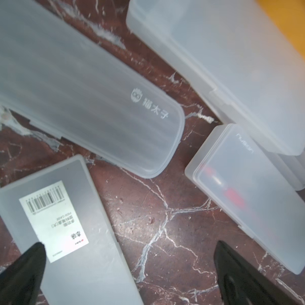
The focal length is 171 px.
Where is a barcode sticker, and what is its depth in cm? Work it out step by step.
Location: (70, 224)
Edge pixels: (39, 189), (71, 252)
Size in pixels = sqrt((71 - 39)^2 + (252 - 189)^2) = 71 px
Real size: about 5.8 cm
Depth = focal length * real size / size in pixels = 171 * 5.8 / 71 = 14.0 cm
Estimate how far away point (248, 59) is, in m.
0.144
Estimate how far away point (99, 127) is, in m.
0.147
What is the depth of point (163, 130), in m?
0.158
